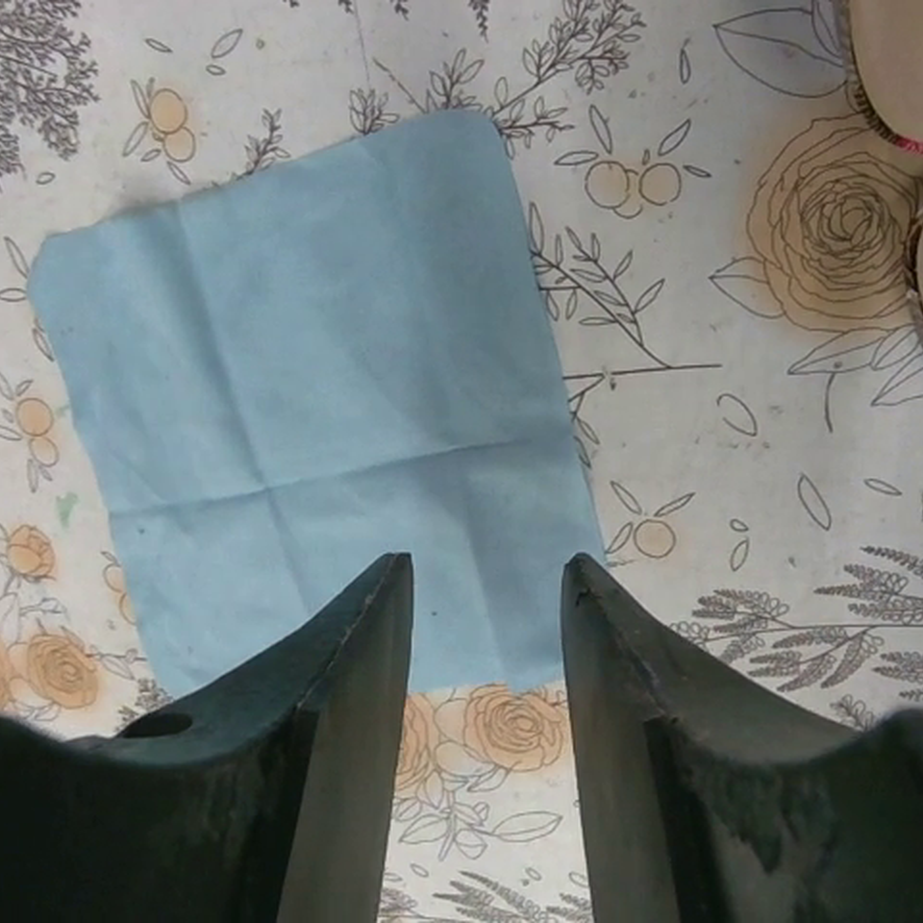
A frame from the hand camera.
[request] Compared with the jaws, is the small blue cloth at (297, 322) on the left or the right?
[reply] left
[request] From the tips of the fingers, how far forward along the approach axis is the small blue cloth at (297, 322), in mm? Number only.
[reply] 73
